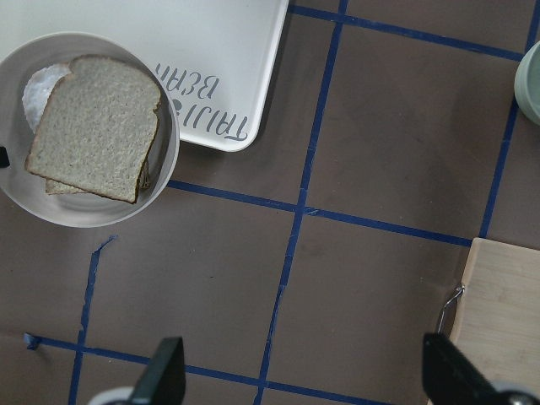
How far must I push the gripper forward so the fingertips line up with the bread @ (98, 124)?
(A) 77.7 cm
(B) 12.4 cm
(C) 22.9 cm
(D) 42.1 cm
-> (C)
How far is the bread @ (98, 124) from the tool's pointing line, up or down, in the wrist camera image?
(A) 11.3 cm down
(B) 11.3 cm up
-> (B)
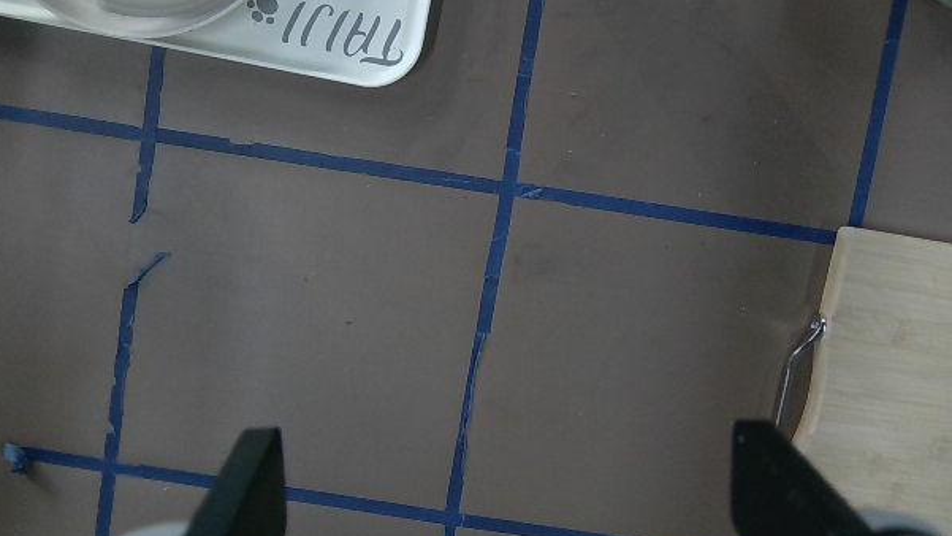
How far must I push the gripper forward so the fingertips line up with the plate @ (168, 7)?
(A) 33.9 cm
(B) 20.3 cm
(C) 7.2 cm
(D) 12.1 cm
-> (A)
How far is the plate @ (168, 7) from the tool's pointing line, up or down, in the wrist camera image?
(A) 13.8 cm down
(B) 13.8 cm up
-> (B)
